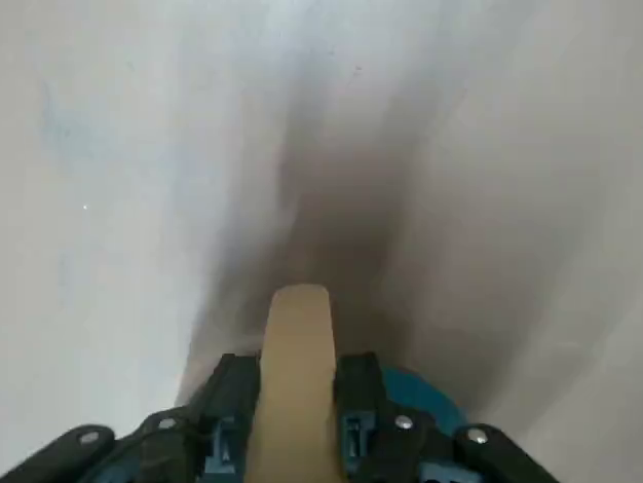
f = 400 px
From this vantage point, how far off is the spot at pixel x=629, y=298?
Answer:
About 25.5 centimeters
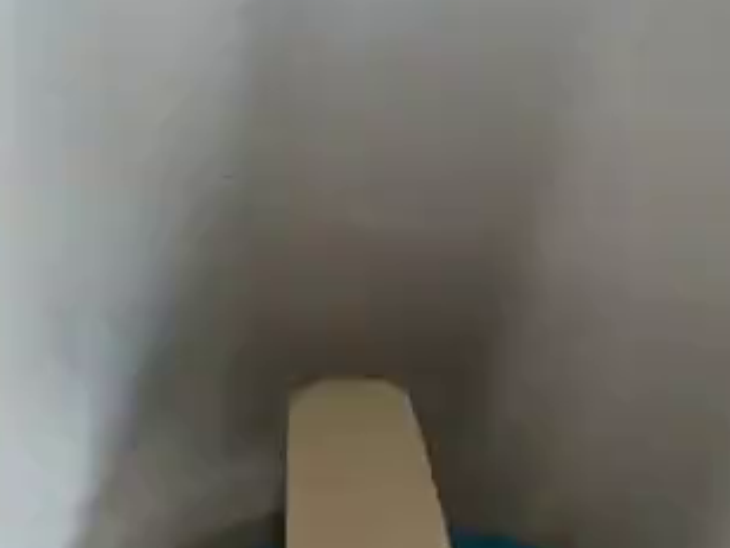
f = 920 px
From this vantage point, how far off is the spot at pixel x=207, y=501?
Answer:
About 26.8 centimeters
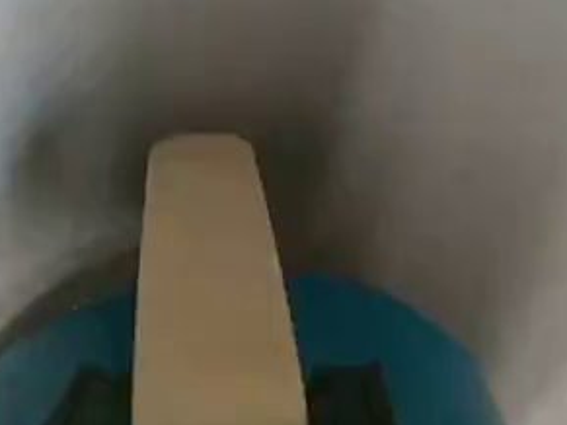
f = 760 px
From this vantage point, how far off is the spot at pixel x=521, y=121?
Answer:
About 26.7 centimeters
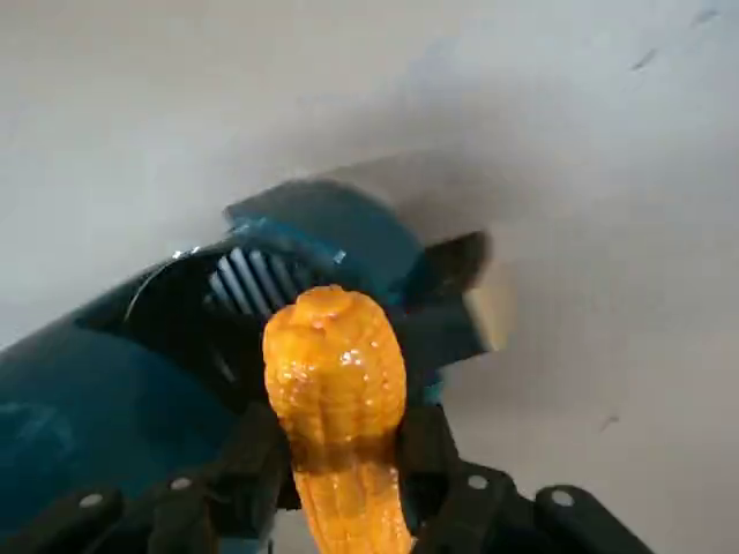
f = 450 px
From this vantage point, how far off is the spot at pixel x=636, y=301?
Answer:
About 32.0 centimeters
